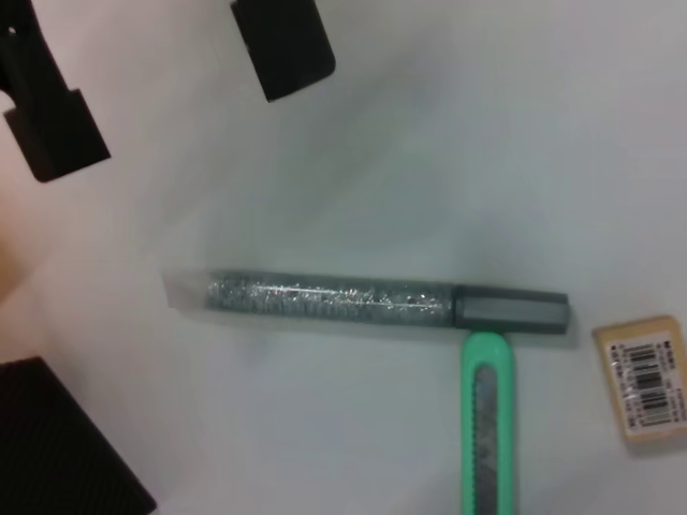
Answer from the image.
How broad is the glue near [365, 300]?
About 1.4cm.

Give me the depth of the glue near [365, 300].
It's roughly 20.4cm from the lens.

So how long's the glue near [365, 300]?
I'd put the glue near [365, 300] at 13.5cm.

